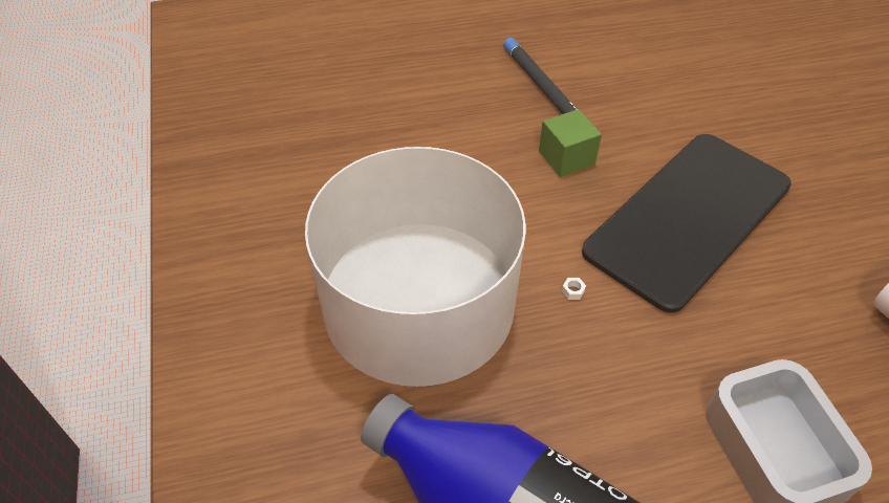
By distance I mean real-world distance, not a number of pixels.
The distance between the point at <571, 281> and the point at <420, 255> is 0.100 m.
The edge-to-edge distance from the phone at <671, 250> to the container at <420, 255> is 0.054 m.
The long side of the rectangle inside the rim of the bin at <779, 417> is 0.065 m.
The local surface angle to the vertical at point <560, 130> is 89°.
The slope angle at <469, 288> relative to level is 0°.
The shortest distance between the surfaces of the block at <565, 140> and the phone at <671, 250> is 0.041 m.
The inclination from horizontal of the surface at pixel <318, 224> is 89°.
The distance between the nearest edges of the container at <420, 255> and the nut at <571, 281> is 0.031 m.
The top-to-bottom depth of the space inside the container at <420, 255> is 0.071 m.
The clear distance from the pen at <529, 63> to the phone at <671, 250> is 0.051 m.
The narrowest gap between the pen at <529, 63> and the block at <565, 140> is 0.005 m.
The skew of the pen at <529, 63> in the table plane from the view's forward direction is 26°.
